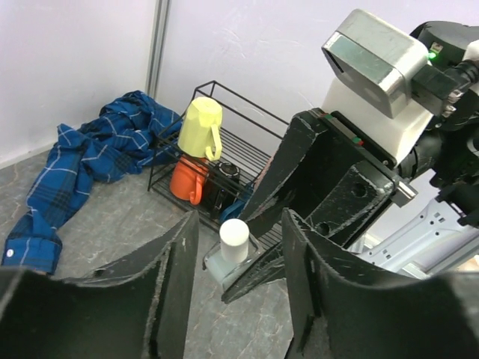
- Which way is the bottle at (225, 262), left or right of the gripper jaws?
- left
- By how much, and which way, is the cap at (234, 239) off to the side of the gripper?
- left 0.4 cm
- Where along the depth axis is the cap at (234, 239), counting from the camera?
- about 15.3 cm
